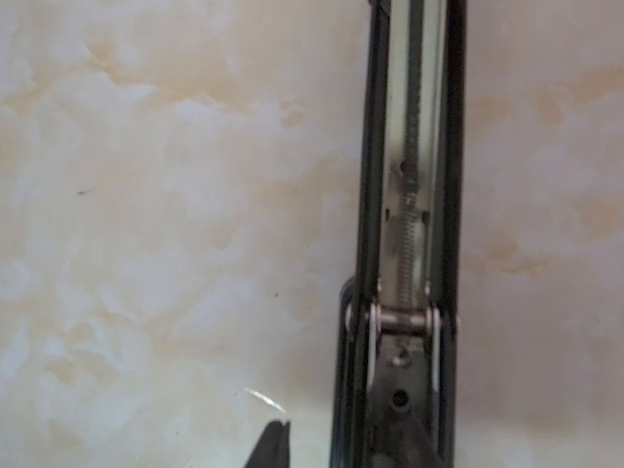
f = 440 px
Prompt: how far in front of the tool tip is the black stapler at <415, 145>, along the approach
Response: Roughly 34 millimetres.

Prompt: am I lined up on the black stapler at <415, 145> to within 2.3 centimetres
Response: no

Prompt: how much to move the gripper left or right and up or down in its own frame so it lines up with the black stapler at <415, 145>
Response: 19 millimetres to the right, then 52 millimetres up.

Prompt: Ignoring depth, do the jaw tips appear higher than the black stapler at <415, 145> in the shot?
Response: No.

